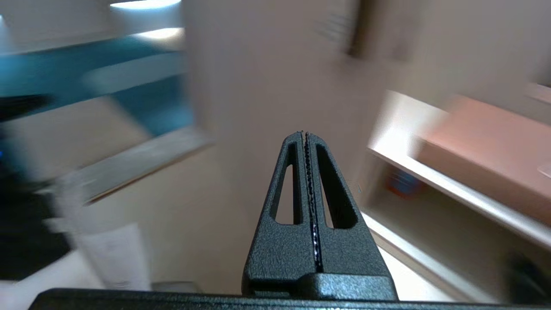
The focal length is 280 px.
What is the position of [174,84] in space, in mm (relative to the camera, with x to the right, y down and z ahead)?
(-751, -530, 2053)

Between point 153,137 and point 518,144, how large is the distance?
1.626 m

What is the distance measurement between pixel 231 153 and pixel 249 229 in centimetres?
33.0

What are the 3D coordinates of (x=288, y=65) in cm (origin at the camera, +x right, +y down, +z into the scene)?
(2.8, -19.5, 59.7)

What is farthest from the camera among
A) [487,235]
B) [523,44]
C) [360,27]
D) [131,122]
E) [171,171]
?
[131,122]

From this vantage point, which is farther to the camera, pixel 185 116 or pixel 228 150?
pixel 185 116

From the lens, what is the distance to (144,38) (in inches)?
107.87

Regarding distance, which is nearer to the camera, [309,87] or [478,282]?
[309,87]

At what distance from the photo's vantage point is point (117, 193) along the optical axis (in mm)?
1278

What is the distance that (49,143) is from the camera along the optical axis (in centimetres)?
151.7

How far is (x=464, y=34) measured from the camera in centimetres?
95.0

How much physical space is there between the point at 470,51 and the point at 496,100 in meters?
0.213

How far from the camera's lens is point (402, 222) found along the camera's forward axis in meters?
1.157

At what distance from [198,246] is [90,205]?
21.29 inches

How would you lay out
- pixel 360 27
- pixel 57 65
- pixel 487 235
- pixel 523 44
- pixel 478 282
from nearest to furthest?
pixel 360 27 → pixel 523 44 → pixel 478 282 → pixel 487 235 → pixel 57 65

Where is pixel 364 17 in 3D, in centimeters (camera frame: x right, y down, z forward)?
(11.9, -18.7, 37.0)

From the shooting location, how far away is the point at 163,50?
2522 millimetres

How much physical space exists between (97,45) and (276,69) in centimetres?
272.2

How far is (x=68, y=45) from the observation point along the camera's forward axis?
101.99 inches

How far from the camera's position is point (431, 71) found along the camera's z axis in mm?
1157

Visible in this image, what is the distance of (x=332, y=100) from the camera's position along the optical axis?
0.498 m

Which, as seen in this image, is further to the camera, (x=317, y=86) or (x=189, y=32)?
(x=189, y=32)

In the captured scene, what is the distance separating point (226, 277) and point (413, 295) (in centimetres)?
67.1
